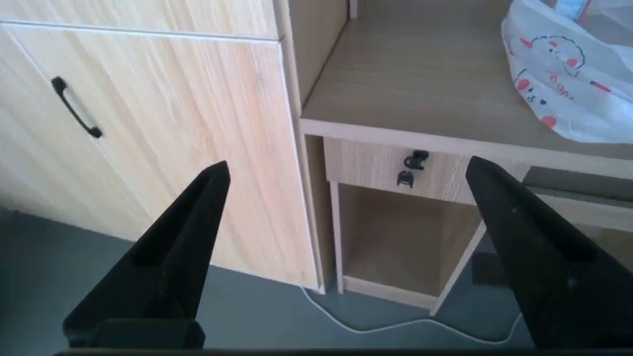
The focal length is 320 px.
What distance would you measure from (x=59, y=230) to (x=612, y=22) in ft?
5.08

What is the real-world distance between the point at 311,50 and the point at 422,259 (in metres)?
0.70

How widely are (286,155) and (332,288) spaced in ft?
2.02

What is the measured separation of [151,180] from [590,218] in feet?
2.65

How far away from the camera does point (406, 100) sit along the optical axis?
1.574 feet

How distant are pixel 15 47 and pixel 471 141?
697 millimetres

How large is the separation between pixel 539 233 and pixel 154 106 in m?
0.56

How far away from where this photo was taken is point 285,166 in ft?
1.81

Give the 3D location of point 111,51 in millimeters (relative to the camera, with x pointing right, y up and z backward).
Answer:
(-298, 191, -459)

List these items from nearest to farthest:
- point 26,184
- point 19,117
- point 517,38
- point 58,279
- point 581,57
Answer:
point 581,57, point 517,38, point 19,117, point 26,184, point 58,279

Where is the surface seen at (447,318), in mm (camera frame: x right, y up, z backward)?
(383, -399, -967)

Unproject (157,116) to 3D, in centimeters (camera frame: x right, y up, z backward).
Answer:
(-27.0, 11.5, -53.8)

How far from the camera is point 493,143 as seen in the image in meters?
0.42

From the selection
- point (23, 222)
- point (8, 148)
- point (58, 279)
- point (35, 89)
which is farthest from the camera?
point (23, 222)

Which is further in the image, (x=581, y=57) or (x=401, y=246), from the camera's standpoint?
(x=401, y=246)

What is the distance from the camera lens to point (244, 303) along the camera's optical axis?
0.98 metres

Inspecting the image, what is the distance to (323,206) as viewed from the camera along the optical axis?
701mm

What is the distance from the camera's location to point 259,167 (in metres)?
0.57

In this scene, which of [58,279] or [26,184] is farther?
[58,279]

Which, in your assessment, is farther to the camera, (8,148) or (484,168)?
(8,148)

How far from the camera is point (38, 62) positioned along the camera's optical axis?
51.4 cm

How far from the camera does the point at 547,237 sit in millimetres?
93

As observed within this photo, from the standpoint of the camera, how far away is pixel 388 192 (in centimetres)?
107.7
